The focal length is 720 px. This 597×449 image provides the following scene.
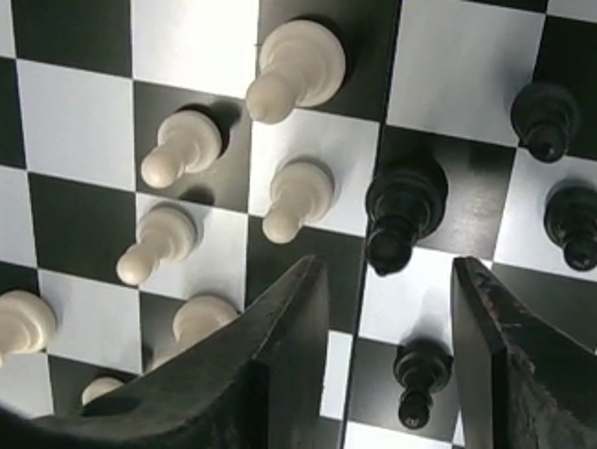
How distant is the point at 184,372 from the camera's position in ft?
0.298

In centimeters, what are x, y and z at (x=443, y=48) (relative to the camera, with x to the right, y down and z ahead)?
(3.3, -4.0, 15.8)

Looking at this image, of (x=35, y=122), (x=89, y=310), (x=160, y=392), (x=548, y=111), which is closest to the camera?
(x=160, y=392)

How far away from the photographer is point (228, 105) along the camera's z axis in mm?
180

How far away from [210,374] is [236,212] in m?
0.106

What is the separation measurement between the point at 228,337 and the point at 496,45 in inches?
3.65

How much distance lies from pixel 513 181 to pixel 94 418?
0.123 metres

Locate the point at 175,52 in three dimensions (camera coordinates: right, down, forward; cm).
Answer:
(-2.9, -4.2, 17.7)

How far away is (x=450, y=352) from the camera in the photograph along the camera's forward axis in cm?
19.6

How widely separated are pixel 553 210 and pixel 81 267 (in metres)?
0.133

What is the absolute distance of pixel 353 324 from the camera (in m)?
0.200

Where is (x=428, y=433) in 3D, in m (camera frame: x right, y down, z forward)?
(0.038, 0.061, 0.211)

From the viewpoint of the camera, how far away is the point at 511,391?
0.080 m

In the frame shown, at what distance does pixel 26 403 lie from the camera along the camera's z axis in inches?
9.86

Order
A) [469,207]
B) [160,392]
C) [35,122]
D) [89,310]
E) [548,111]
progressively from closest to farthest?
[160,392]
[548,111]
[469,207]
[35,122]
[89,310]

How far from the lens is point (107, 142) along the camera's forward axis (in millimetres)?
194

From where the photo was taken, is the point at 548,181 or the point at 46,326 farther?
the point at 46,326

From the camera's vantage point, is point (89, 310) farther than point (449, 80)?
Yes

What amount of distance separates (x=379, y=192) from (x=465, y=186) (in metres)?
0.021

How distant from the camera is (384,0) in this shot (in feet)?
0.515

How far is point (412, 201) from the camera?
165mm

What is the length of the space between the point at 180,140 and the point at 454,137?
6.5 centimetres
